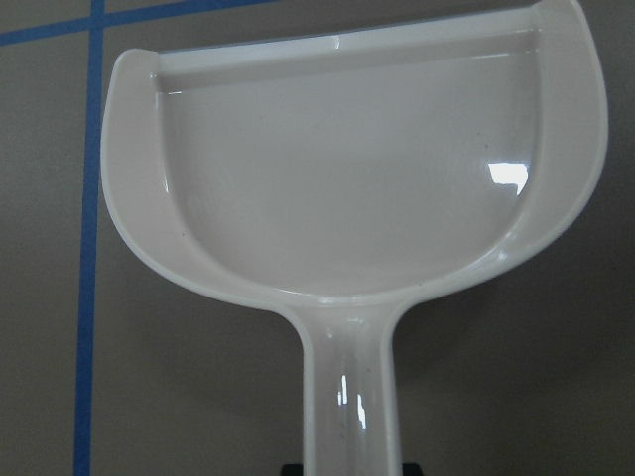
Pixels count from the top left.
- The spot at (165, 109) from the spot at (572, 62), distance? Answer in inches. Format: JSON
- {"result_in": 8.7}
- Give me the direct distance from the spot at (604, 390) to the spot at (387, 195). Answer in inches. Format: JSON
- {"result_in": 5.7}
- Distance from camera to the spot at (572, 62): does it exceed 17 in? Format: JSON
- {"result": false}
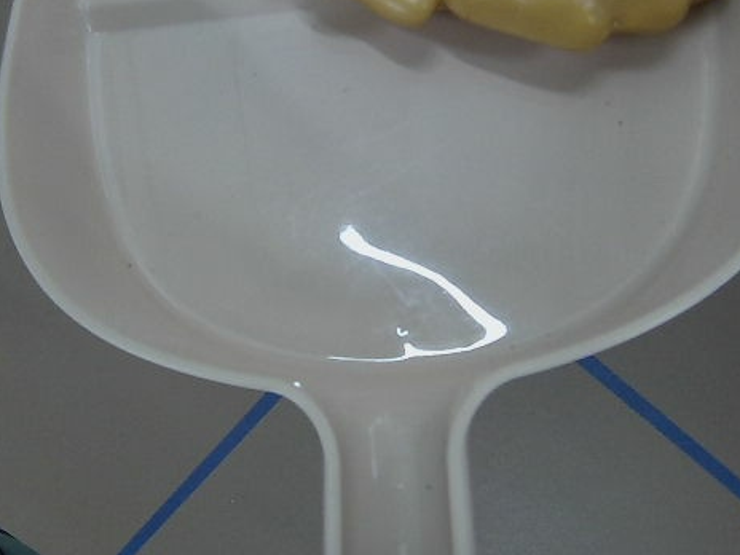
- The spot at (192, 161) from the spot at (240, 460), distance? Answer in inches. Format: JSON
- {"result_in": 12.6}
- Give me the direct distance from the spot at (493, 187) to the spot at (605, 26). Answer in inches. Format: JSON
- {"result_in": 2.2}
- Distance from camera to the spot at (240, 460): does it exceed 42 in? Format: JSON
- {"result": false}
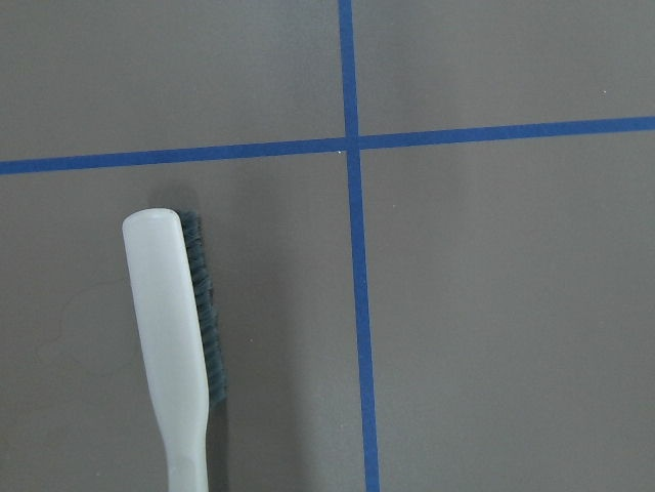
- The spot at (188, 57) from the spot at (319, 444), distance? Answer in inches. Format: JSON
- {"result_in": 11.9}
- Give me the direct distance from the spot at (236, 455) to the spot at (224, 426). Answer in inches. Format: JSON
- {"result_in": 0.9}
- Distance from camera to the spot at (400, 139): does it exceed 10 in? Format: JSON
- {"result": true}
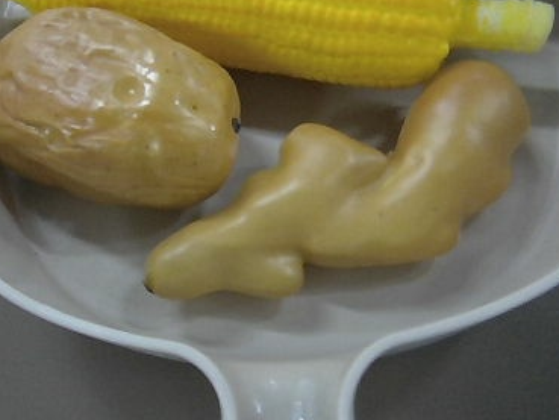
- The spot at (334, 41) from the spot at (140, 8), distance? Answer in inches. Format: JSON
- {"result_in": 2.5}
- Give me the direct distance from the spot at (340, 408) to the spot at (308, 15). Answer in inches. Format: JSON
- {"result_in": 4.7}
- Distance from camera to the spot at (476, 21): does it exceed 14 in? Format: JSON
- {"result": false}
